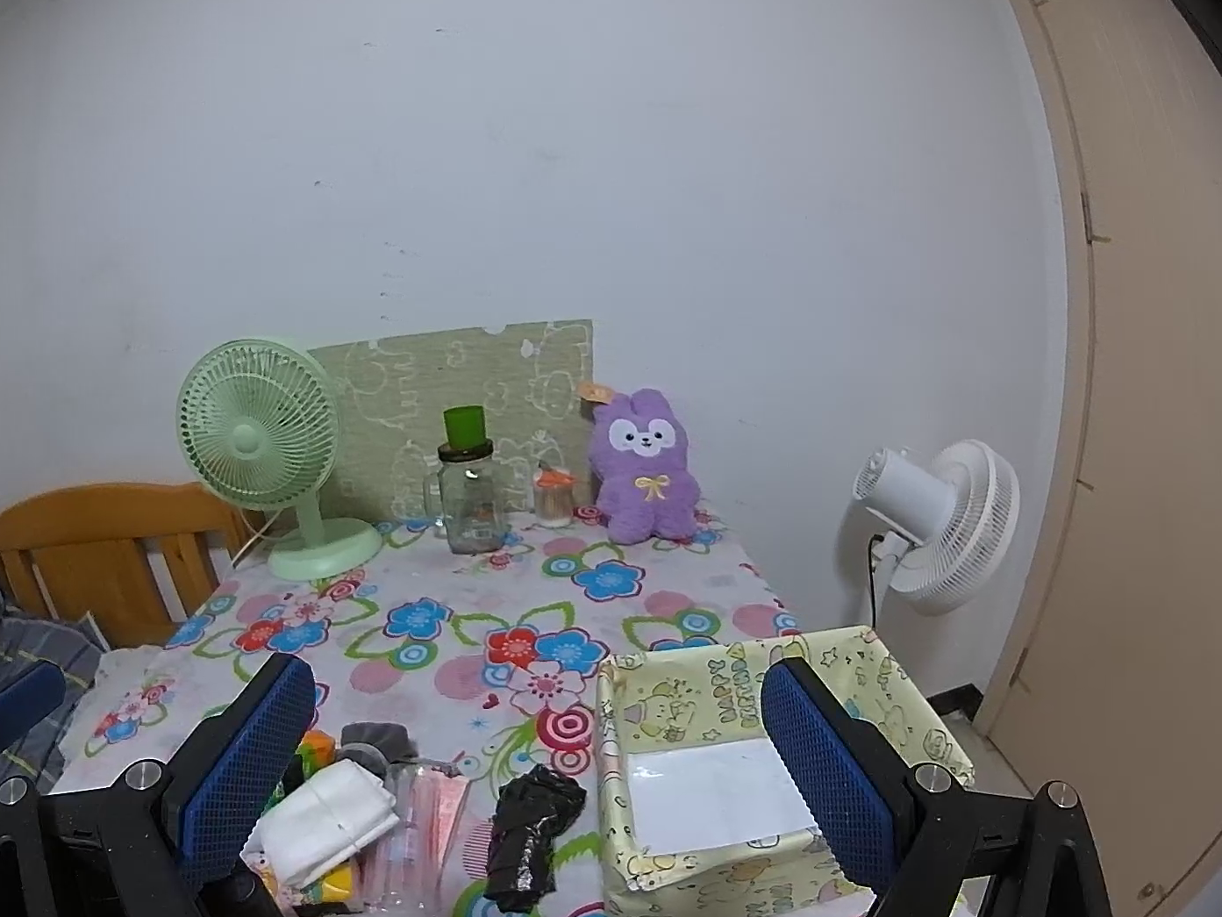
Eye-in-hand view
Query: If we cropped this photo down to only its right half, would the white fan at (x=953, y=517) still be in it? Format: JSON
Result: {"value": "yes"}
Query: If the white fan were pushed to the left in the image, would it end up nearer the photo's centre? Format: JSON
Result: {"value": "yes"}
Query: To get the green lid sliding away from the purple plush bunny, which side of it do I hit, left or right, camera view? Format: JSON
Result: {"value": "right"}
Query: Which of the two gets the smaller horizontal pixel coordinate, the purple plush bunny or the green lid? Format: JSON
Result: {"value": "the green lid"}
